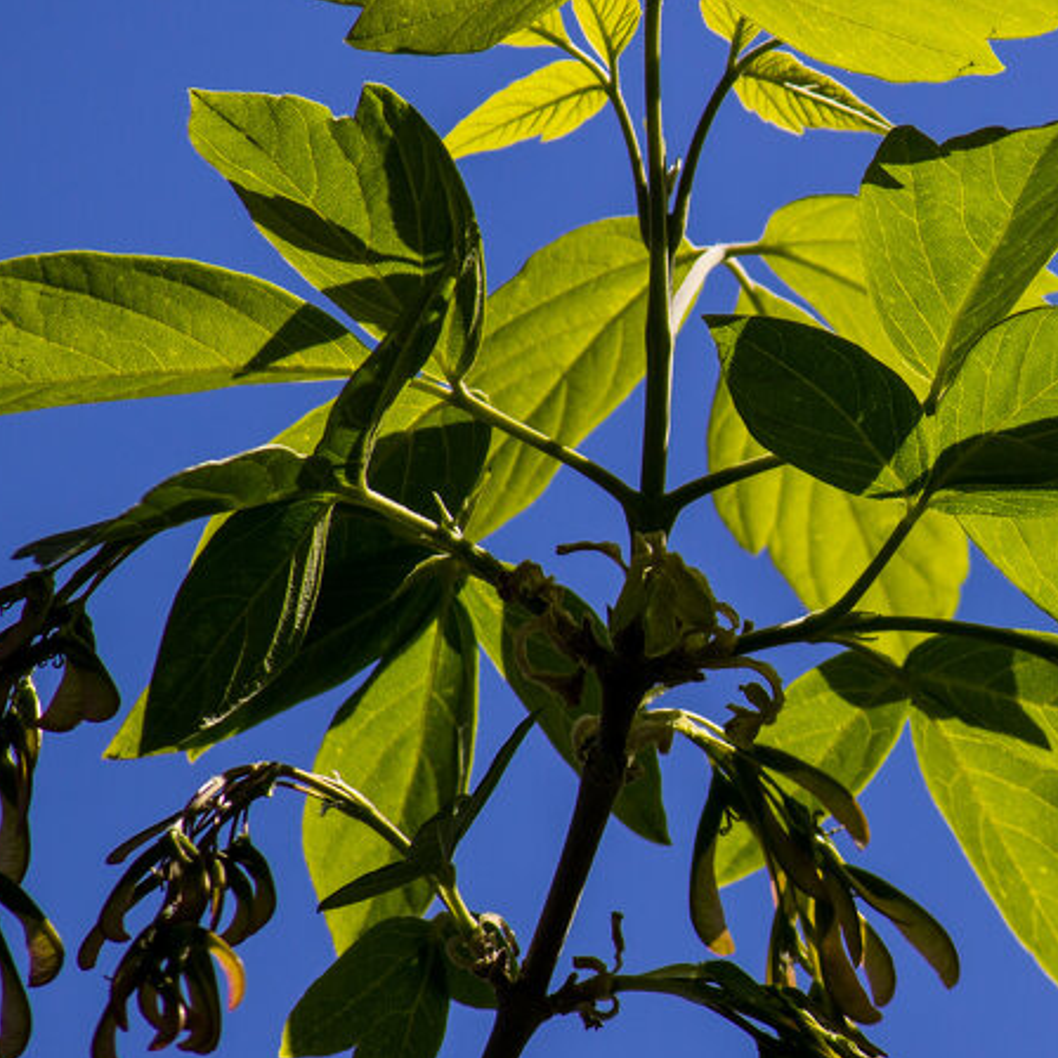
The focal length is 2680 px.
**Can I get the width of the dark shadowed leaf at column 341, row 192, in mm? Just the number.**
31

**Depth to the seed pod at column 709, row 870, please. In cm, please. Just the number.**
40.1

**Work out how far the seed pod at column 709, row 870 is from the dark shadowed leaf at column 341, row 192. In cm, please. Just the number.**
11.7

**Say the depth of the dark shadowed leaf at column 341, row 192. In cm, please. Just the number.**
40.8

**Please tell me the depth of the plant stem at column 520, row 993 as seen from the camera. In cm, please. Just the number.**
39.7

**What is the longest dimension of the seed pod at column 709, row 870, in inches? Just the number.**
1.0

